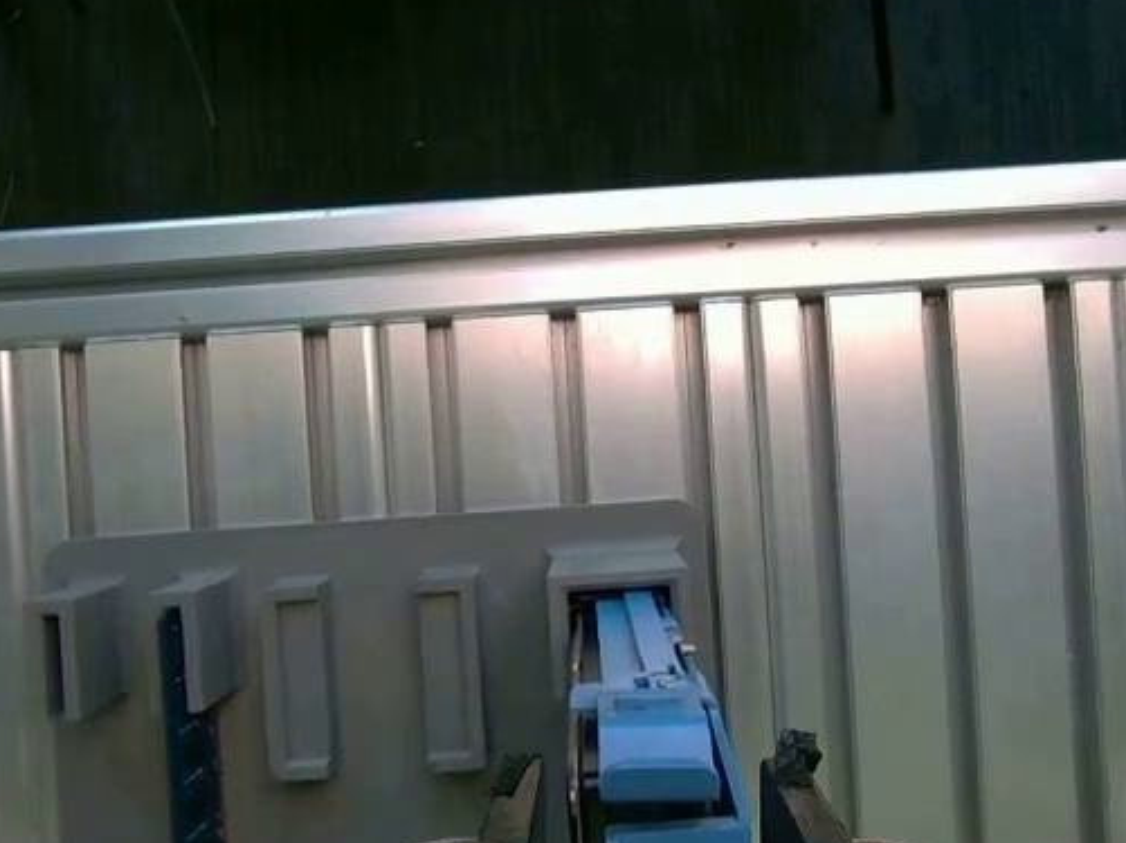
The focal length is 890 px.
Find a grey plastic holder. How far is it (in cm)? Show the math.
Pixel: (82, 617)
Endpoints: (74, 583), (98, 711)
Size in the image = sqrt((98 - 74)**2 + (711 - 583)**2) = 130 px
Physical size ~ 3.8 cm
Distance from the camera = focal length * physical size / size in the image = 890 * 3.8 / 130 = 26.0 cm
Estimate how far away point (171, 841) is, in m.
0.248
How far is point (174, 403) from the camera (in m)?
0.282
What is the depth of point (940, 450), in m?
0.284
